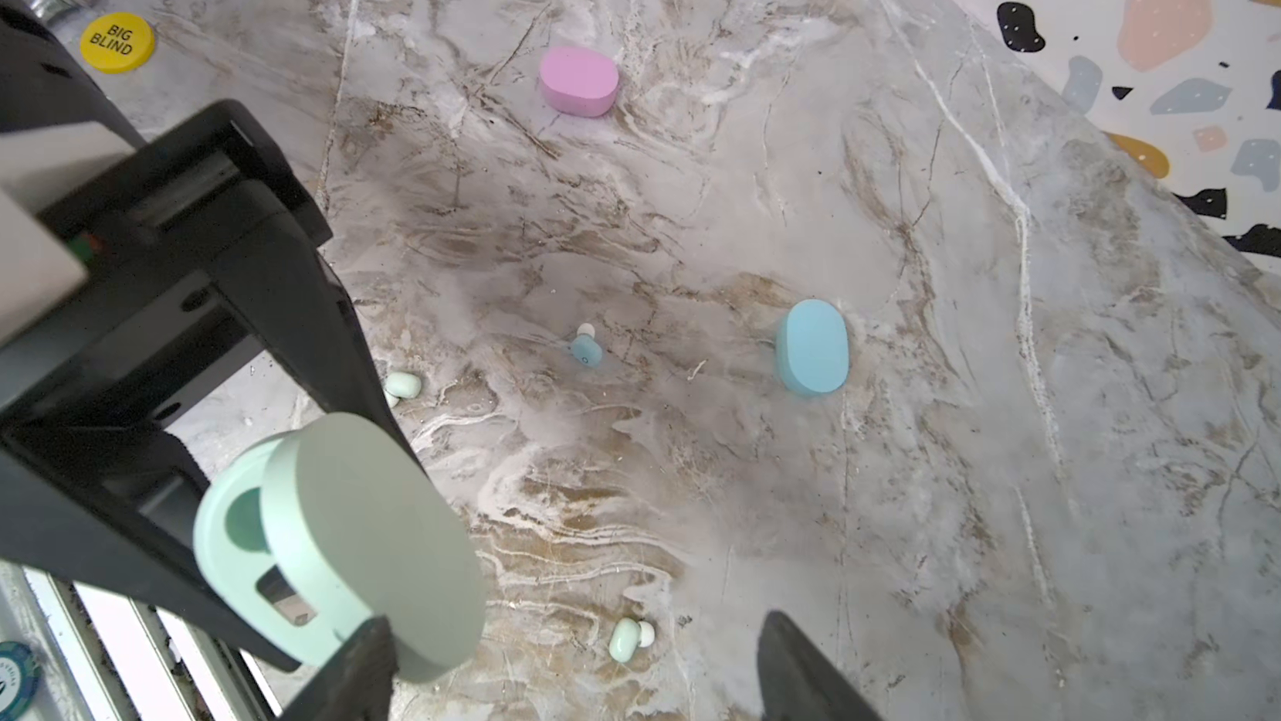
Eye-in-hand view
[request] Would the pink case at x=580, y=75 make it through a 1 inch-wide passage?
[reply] no
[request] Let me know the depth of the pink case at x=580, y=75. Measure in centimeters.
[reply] about 38.4 centimeters
